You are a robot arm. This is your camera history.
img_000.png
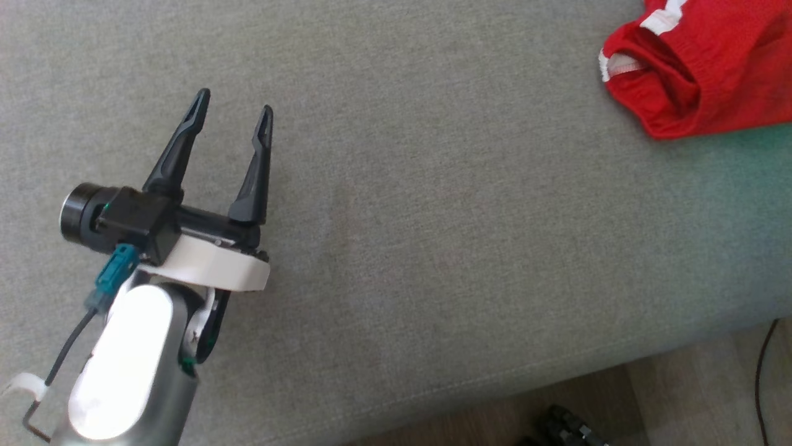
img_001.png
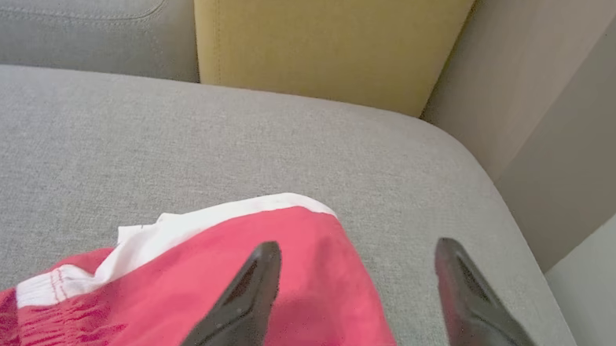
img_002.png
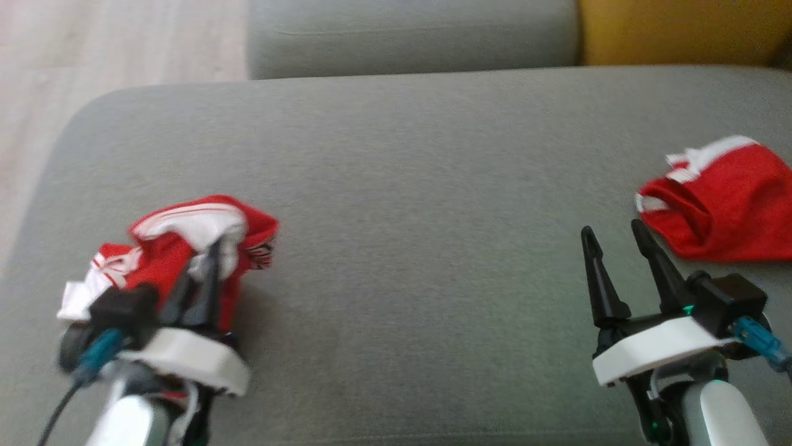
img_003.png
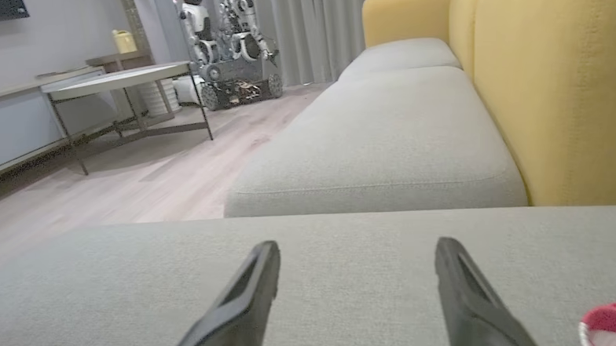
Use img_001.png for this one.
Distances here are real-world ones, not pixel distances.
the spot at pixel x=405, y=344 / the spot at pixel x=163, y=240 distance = 5.6 in
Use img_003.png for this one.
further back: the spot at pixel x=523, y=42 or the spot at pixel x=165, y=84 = the spot at pixel x=165, y=84
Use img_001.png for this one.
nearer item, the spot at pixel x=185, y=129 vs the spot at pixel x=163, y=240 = the spot at pixel x=163, y=240
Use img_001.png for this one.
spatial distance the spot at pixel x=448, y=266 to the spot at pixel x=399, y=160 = 10.3 in
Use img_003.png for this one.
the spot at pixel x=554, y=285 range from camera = 11.4 in
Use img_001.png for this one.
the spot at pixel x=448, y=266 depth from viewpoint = 3.6 in
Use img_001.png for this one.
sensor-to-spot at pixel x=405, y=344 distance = 8.2 in
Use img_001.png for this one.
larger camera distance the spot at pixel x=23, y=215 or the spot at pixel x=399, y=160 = the spot at pixel x=399, y=160
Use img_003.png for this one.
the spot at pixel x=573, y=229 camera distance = 14.4 in
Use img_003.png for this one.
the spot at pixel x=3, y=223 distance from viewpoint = 72.3 in
